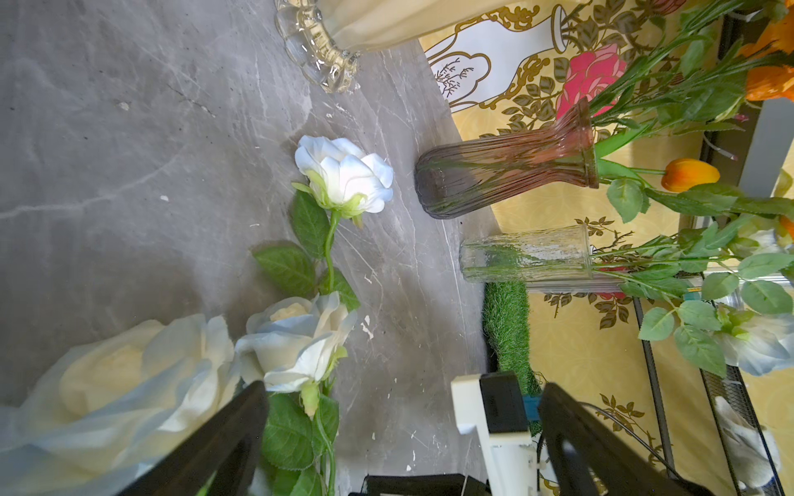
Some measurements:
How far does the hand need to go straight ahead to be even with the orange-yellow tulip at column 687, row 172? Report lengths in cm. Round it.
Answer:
23 cm
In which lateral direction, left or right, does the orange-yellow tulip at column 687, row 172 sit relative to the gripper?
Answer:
right
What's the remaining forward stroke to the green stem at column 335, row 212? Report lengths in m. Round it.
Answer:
0.16 m
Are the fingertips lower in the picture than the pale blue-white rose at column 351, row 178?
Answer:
yes
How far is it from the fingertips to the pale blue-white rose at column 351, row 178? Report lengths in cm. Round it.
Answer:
17 cm
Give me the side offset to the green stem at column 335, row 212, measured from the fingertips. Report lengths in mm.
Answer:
56 mm to the left
